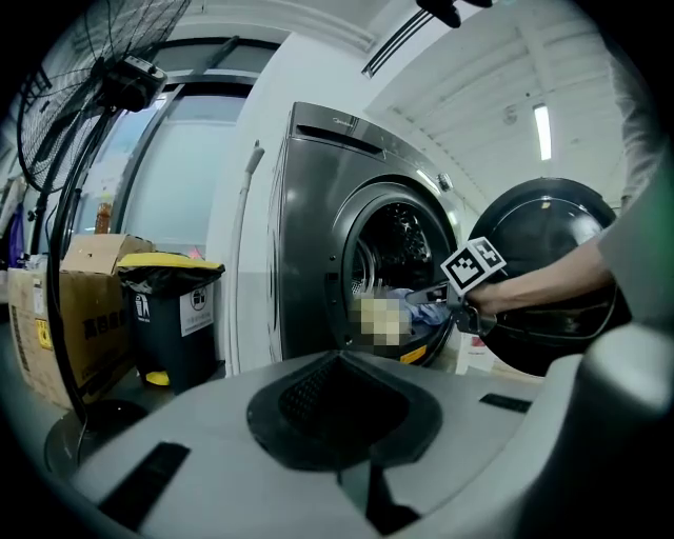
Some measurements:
| more remote of the point at (264,154) and the point at (298,362) | point at (264,154) |
| farthest of the point at (462,160) and the point at (282,327) | point at (462,160) |
| straight-line distance the point at (454,181) to the point at (344,340) (cm) | 370.3 |
| farthest of the point at (344,340) and the point at (445,188) | point at (445,188) |
| the point at (454,181) camera range (cm) | 244.1 |
